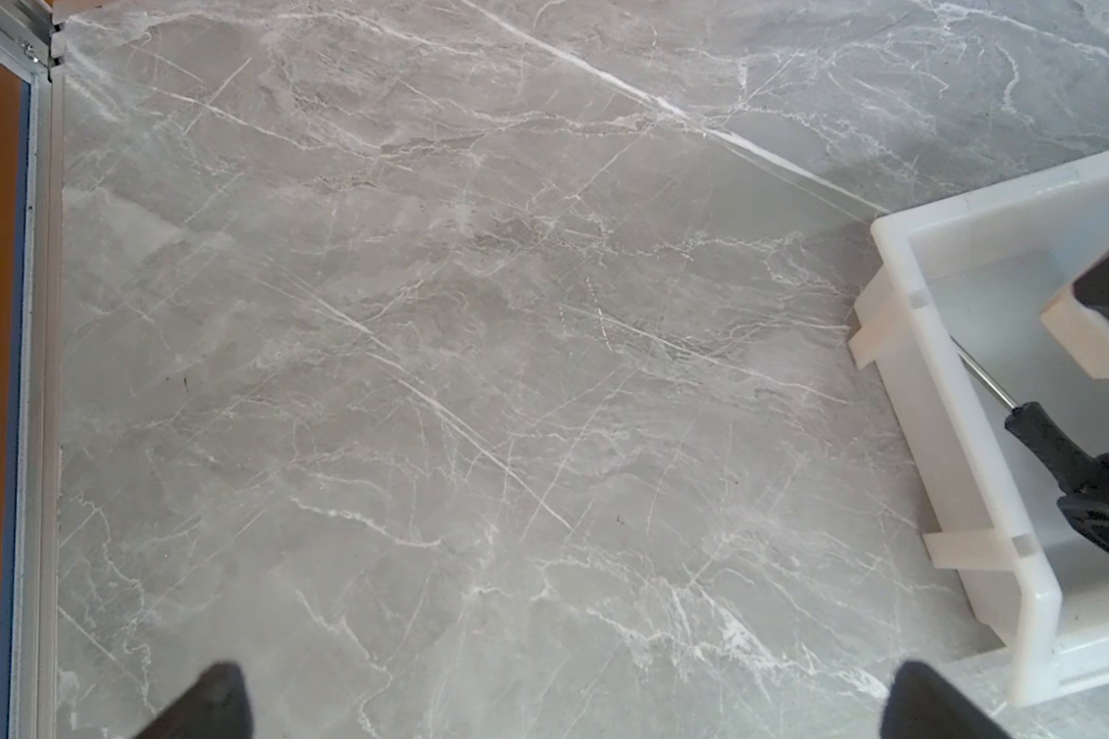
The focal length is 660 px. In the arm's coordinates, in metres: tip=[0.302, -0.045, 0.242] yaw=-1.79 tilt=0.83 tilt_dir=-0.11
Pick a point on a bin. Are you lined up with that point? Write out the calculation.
Bin: at (946, 379)
Going straight down, the gripper lands at: (636, 620)
Gap right in the picture ≈ 0.124 m
Gap up in the picture ≈ 0.083 m
Picture right, in the arm's axes = (cos(yaw), sin(yaw)) = (cos(-1.79), sin(-1.79)) = (-0.217, -0.976)
Picture up, in the arm's axes = (-sin(yaw), cos(yaw)) = (0.976, -0.217)
Move = gap right × picture right + gap up × picture up = 0.124 × (-0.217, -0.976) + 0.083 × (0.976, -0.217) = (0.054, -0.139) m
Target = tip + move = (0.302, -0.045) + (0.054, -0.139) = (0.356, -0.184) m
Length of the move = √(0.054² + (-0.139)²) = 0.149 m
Lined up (within 0.02 m)? 0.149 ≥ 0.02, so no
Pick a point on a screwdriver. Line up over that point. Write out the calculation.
Screwdriver: at (1030, 427)
Going straight down, the gripper lands at: (636, 620)
Gap right in the picture ≈ 0.168 m
Gap up in the picture ≈ 0.071 m
Picture right, in the arm's axes = (cos(yaw), sin(yaw)) = (cos(-1.79), sin(-1.79)) = (-0.217, -0.976)
Picture up, in the arm's axes = (-sin(yaw), cos(yaw)) = (0.976, -0.217)
Move = gap right × picture right + gap up × picture up = 0.168 × (-0.217, -0.976) + 0.071 × (0.976, -0.217) = (0.033, -0.179) m
Target = tip + move = (0.302, -0.045) + (0.033, -0.179) = (0.335, -0.224) m
Length of the move = √(0.033² + (-0.179)²) = 0.182 m
Lined up before moving (within 0.02 m)? 0.182 ≥ 0.02, so no
